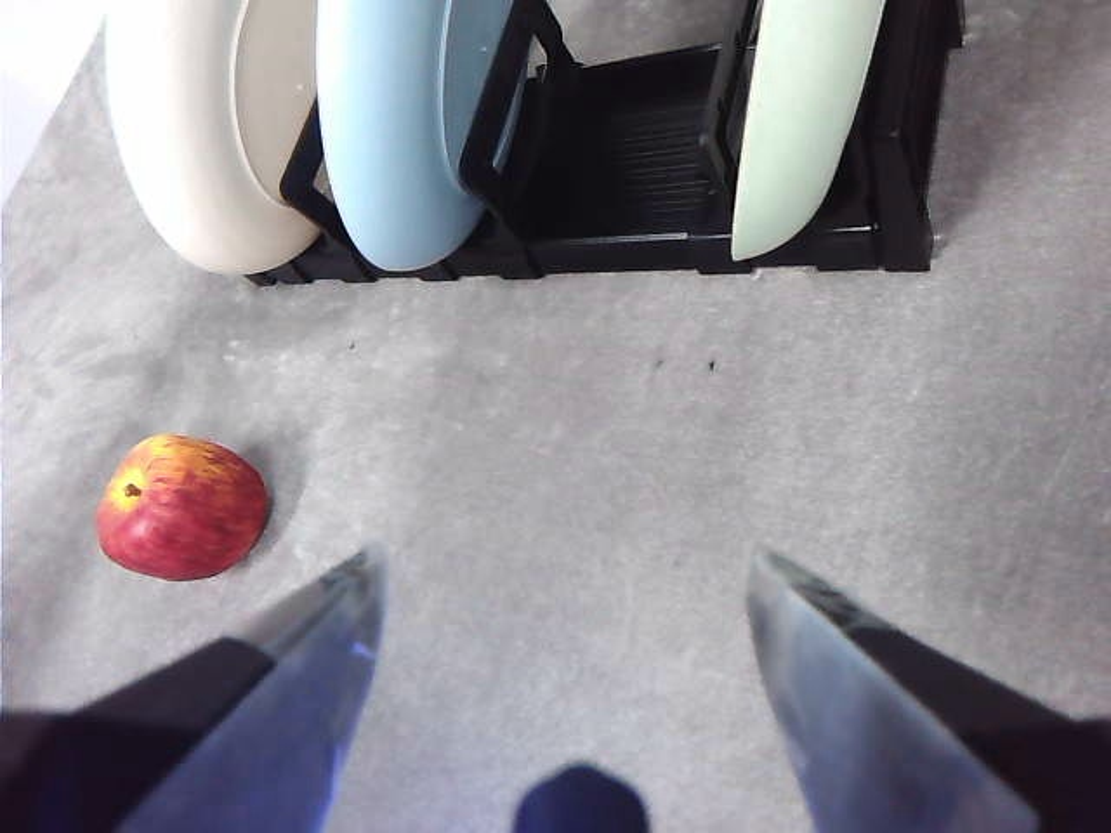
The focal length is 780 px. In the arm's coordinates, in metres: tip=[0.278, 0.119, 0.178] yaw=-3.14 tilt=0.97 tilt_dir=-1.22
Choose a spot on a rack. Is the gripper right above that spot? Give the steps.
Rack: pixel (636, 172)
Where the gripper would land: (788, 713)
Error right in the image ≈ -0.037 m
Error up in the image ≈ 0.249 m
Image right, in the arm's axes = (cos(yaw), sin(yaw)) = (cos(-3.14), sin(-3.14)) = (-1.000, -0.002)
Image up, in the arm's axes = (-sin(yaw), cos(yaw)) = (0.002, -1.000)
Move = error right · image right + error up · image up = -0.037 · (-1.000, -0.002) + 0.249 · (0.002, -1.000) = (0.037, -0.249) m
New position = tip + move = (0.278, 0.119) + (0.037, -0.249) = (0.315, -0.130) m
Length of the move = √(0.037² + (-0.249)²) = 0.252 m
Lined up (within 0.02 m)? 0.252 ≥ 0.02, so no
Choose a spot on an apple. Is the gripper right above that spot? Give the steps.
Apple: pixel (179, 507)
Where the gripper would land: (788, 713)
Error right in the image ≈ -0.262 m
Error up in the image ≈ 0.100 m
Image right, in the arm's axes = (cos(yaw), sin(yaw)) = (cos(-3.14), sin(-3.14)) = (-1.000, -0.002)
Image up, in the arm's axes = (-sin(yaw), cos(yaw)) = (0.002, -1.000)
Move = error right · image right + error up · image up = -0.262 · (-1.000, -0.002) + 0.100 · (0.002, -1.000) = (0.262, -0.099) m
New position = tip + move = (0.278, 0.119) + (0.262, -0.099) = (0.540, 0.020) m
Length of the move = √(0.262² + (-0.099)²) = 0.280 m
Lined up (within 0.02 m)? 0.280 ≥ 0.02, so no
